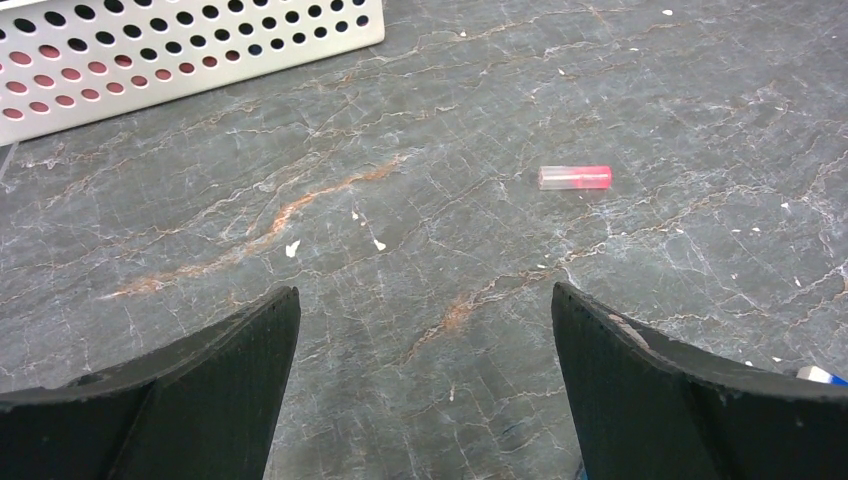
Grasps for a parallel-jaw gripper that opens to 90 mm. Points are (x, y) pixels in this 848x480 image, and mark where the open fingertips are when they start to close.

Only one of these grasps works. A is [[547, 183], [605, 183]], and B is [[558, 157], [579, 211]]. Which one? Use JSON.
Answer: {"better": "B", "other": "finger_hits_object"}

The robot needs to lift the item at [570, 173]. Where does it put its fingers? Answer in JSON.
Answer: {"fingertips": [[567, 161], [576, 206]]}

